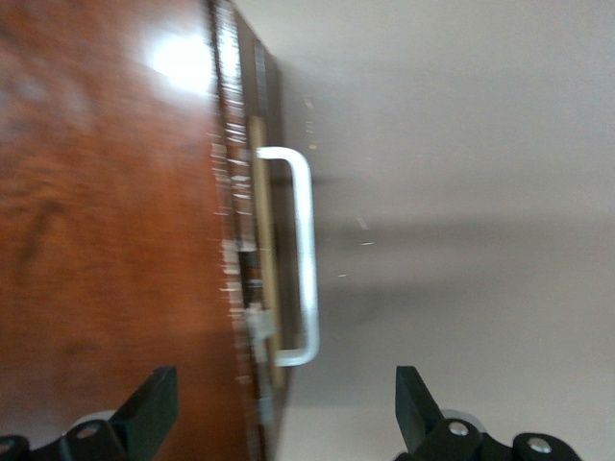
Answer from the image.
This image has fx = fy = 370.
Question: Of pixel 38,336 and pixel 458,387, which sits deeper in the scene? Format: JSON
Answer: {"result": "pixel 458,387"}

Question: Which is more close to camera, pixel 130,304 or pixel 58,79? Format: JSON
Answer: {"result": "pixel 58,79"}

Question: What distance is pixel 139,161 from the camera at in cm? Format: JSON
Answer: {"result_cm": 20.3}

Question: Quick one: depth of pixel 450,164 in cm? Format: JSON
Answer: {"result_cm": 39.6}

